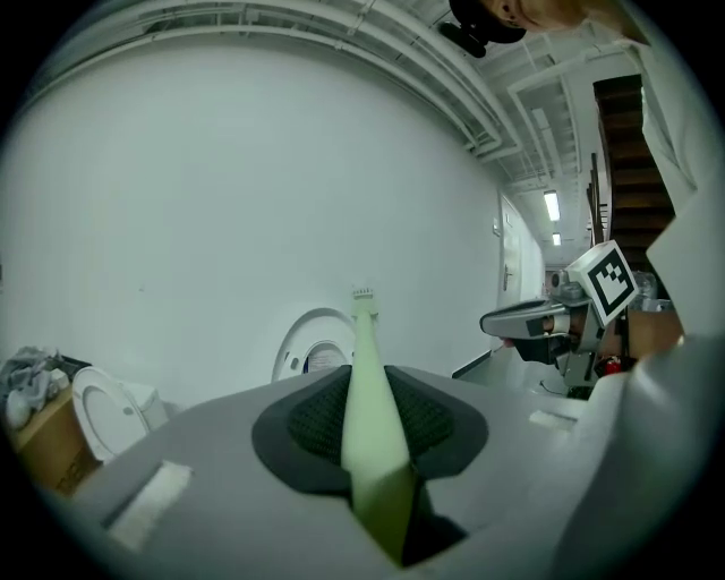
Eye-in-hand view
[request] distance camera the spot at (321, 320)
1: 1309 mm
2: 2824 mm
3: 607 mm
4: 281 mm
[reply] 3
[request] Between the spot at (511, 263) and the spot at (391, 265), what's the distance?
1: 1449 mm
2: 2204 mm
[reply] 2
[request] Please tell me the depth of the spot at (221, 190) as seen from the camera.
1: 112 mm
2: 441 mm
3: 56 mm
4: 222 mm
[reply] 2
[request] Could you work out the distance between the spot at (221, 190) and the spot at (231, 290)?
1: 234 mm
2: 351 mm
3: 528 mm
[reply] 2
